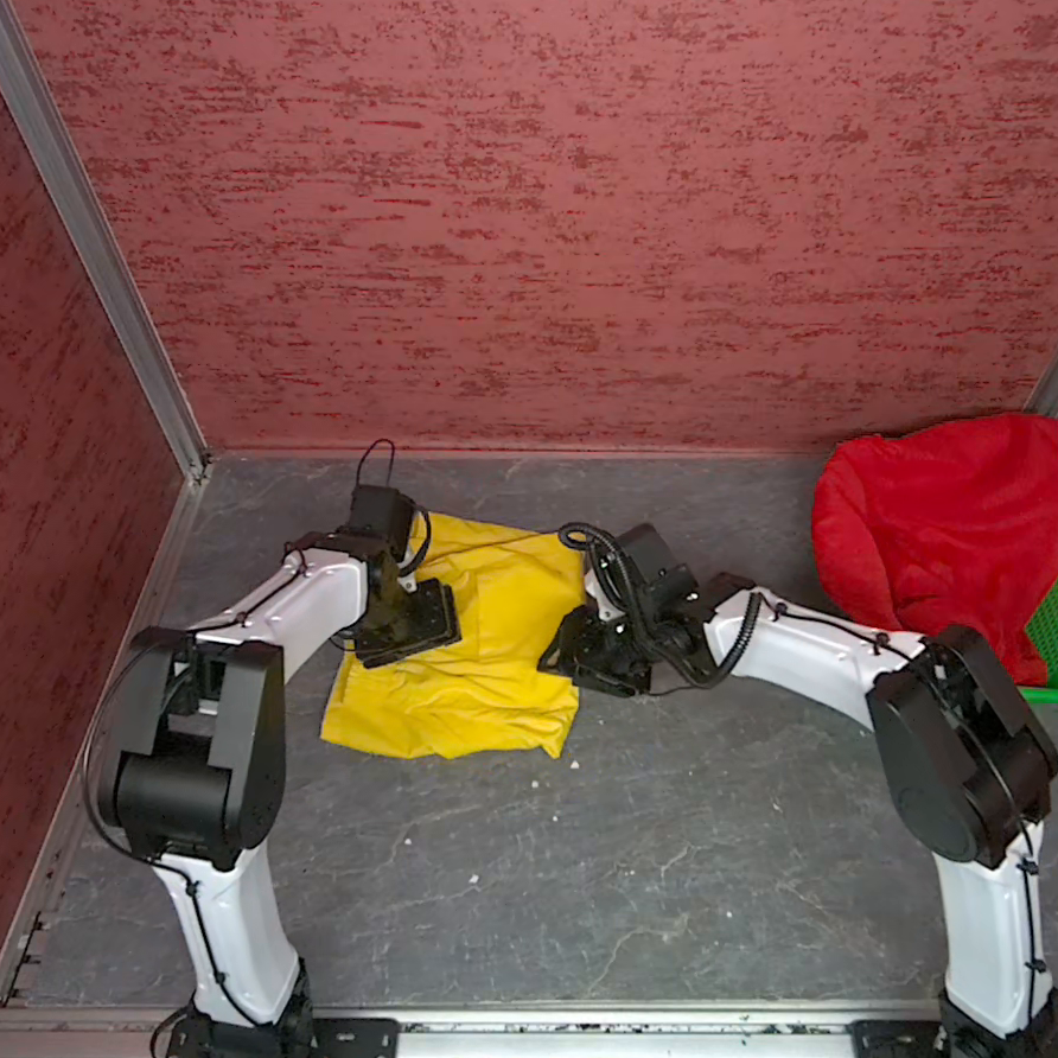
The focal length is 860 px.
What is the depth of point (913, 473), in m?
1.108
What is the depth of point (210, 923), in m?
0.570
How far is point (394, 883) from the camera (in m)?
0.860
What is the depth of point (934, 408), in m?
1.205
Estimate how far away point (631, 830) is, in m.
0.895
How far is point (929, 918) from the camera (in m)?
0.840
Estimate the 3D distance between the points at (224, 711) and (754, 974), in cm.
57.0
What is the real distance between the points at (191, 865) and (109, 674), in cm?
62.1
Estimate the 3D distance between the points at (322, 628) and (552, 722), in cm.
36.4
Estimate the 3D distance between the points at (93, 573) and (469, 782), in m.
0.518
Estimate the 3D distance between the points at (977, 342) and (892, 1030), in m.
0.820
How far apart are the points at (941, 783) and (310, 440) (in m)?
0.988
